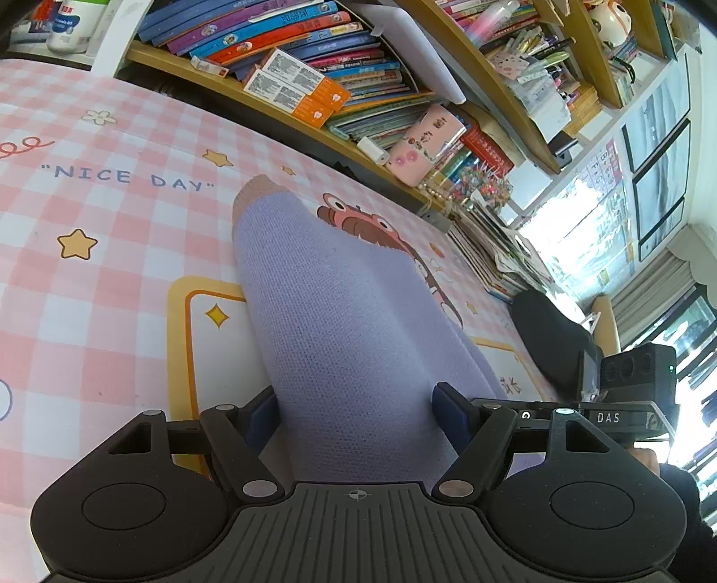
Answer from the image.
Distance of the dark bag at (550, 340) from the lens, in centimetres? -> 55 cm
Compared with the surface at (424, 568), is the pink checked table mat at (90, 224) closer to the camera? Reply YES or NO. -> NO
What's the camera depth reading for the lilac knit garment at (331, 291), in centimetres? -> 14 cm
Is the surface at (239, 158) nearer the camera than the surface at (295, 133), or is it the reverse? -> the surface at (239, 158)
